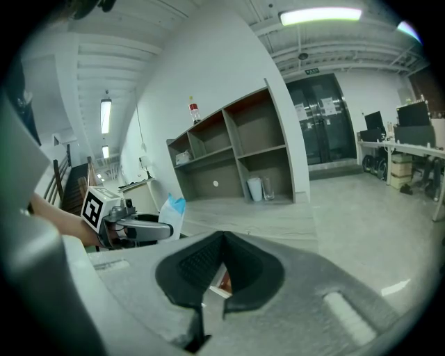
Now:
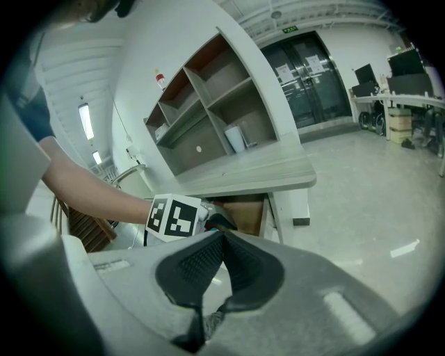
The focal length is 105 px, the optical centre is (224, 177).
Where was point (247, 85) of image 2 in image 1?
[280, 150]
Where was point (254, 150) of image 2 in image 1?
[271, 205]
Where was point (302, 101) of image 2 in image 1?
[311, 140]
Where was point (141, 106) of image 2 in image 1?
[165, 124]
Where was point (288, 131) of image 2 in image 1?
[302, 190]
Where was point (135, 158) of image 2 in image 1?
[146, 168]
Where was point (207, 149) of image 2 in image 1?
[224, 186]
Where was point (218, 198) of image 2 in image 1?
hidden
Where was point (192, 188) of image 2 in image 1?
hidden
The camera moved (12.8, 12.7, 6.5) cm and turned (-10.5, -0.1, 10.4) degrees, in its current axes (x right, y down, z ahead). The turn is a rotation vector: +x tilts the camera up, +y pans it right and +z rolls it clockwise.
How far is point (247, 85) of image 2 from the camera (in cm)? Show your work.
Same point in image 1: (280, 150)
Lens distortion: too large to triangulate
Depth by eye: about 35.4 cm
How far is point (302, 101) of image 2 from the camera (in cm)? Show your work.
Same point in image 1: (311, 140)
Lens distortion: too large to triangulate
Depth by eye: about 195.4 cm
